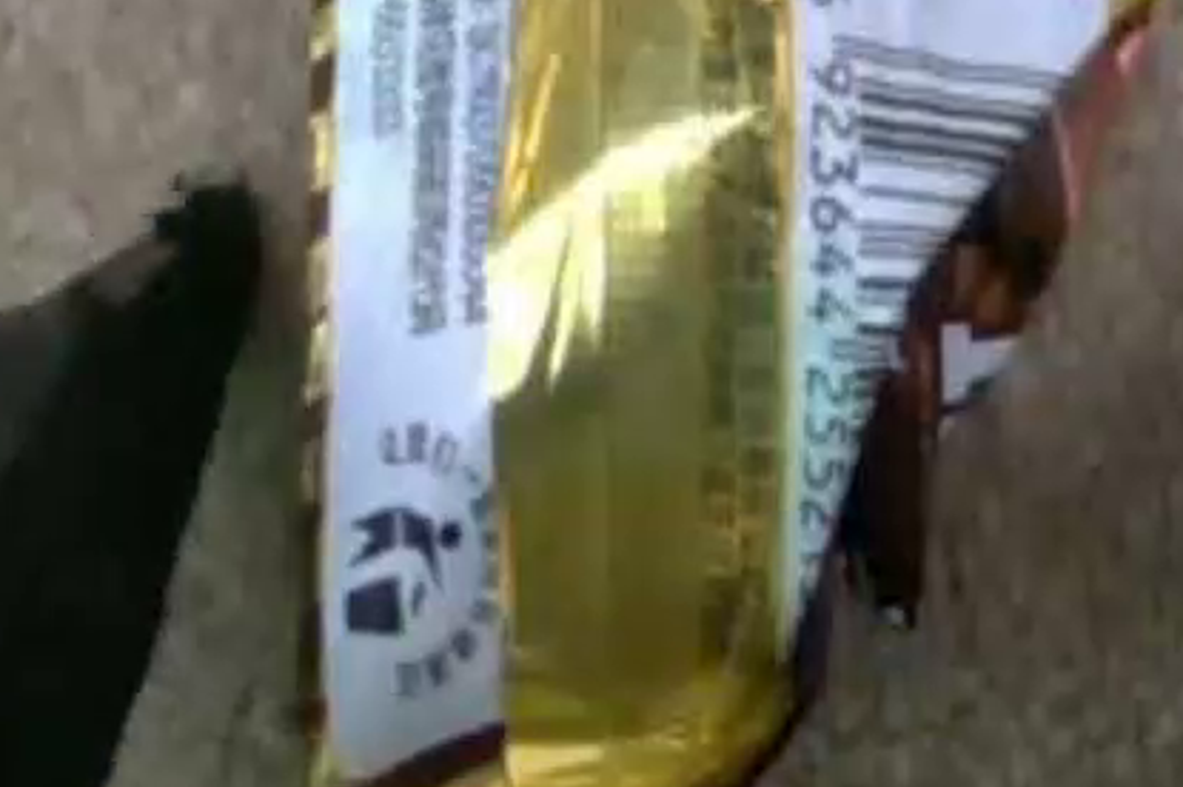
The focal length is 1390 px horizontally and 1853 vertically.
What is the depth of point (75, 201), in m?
0.123
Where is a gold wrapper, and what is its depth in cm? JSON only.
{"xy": [702, 89], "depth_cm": 9.5}
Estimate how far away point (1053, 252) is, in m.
0.114
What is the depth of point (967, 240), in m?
0.106
